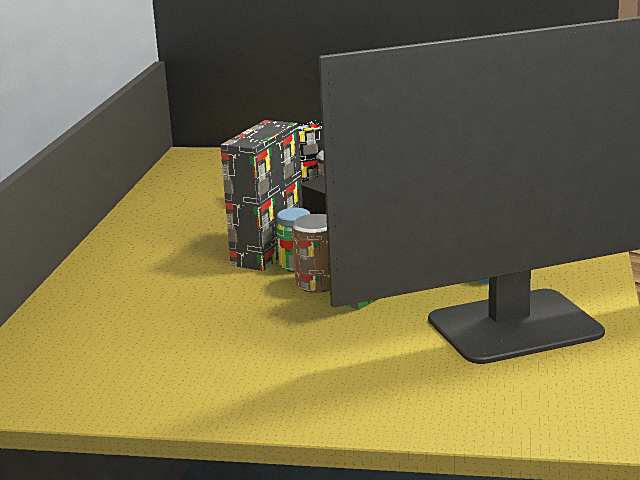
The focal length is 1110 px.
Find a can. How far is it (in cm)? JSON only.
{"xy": [311, 253], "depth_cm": 174.8}
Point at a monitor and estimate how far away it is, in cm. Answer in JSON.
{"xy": [483, 175], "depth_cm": 152.3}
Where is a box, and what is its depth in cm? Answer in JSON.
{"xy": [259, 189], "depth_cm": 181.6}
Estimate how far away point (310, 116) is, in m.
2.488
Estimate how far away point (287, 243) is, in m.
1.833
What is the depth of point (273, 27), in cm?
242.4
